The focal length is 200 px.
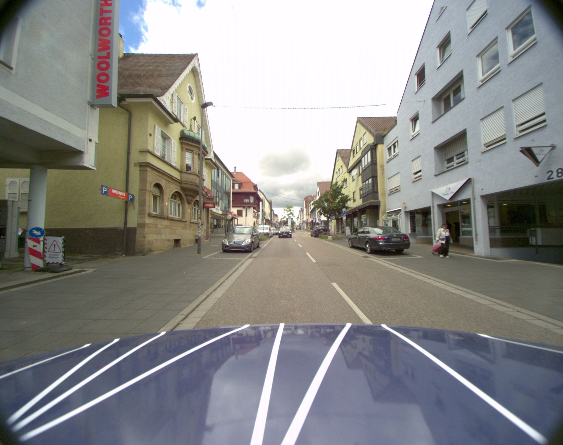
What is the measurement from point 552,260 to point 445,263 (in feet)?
17.1

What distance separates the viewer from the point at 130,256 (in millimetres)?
9469

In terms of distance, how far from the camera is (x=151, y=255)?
10009 mm

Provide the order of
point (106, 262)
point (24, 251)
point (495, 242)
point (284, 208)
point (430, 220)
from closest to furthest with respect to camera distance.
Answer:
point (24, 251) → point (106, 262) → point (495, 242) → point (430, 220) → point (284, 208)

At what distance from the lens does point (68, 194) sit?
9.63 meters

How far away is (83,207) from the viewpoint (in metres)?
9.62

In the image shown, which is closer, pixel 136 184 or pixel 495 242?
pixel 136 184

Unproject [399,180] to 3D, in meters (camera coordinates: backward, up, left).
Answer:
(-16.28, 3.66, -9.59)

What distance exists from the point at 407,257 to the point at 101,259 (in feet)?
47.8

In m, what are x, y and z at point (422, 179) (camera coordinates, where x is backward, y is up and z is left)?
(-12.62, 2.86, -8.95)

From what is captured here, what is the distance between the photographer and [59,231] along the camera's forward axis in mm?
9481

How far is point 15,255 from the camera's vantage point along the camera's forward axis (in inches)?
249

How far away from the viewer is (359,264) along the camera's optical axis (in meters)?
8.48

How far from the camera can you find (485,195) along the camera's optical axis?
28.5ft

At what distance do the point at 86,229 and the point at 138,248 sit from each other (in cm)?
274

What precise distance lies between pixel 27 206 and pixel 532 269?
21105mm

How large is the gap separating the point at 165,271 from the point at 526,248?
56.4ft

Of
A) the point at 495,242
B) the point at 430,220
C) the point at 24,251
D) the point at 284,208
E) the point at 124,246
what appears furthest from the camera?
the point at 284,208

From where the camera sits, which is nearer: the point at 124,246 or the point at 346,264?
the point at 346,264

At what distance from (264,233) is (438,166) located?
17.9 meters

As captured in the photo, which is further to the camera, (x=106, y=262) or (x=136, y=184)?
(x=136, y=184)

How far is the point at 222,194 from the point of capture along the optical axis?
3014 cm

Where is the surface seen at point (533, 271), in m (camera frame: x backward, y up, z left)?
(-6.40, -1.52, -8.13)
